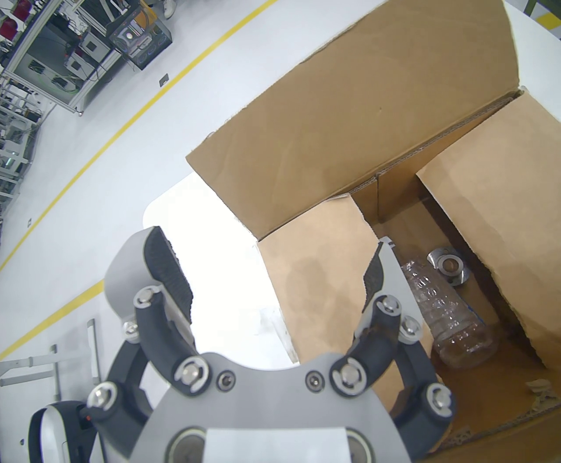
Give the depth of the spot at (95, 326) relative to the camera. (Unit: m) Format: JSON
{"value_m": 1.512}
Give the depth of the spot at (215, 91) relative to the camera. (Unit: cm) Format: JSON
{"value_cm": 152.3}
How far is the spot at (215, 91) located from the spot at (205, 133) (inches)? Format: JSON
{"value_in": 14.2}
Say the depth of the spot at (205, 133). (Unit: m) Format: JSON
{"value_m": 1.461}
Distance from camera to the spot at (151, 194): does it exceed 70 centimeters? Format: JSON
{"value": true}
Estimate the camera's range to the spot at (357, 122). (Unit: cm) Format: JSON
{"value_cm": 18.5}
